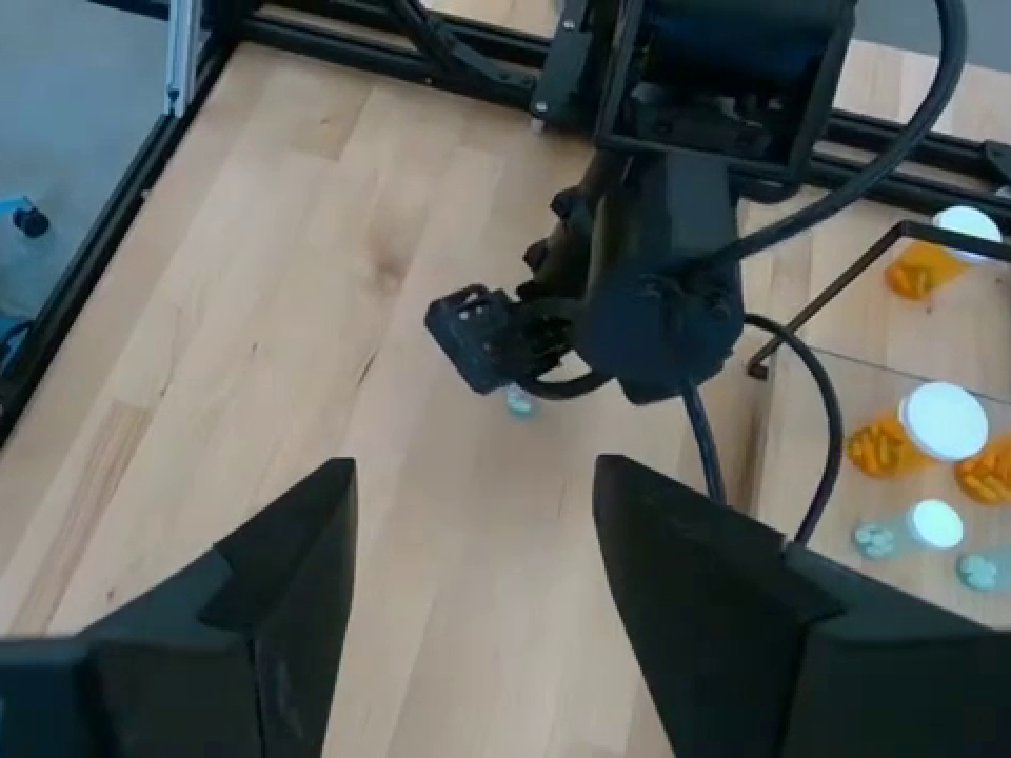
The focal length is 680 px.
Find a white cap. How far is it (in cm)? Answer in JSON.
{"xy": [944, 422], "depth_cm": 38.5}
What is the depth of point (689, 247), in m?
0.229
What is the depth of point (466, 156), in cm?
59.9
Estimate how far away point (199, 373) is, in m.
0.517
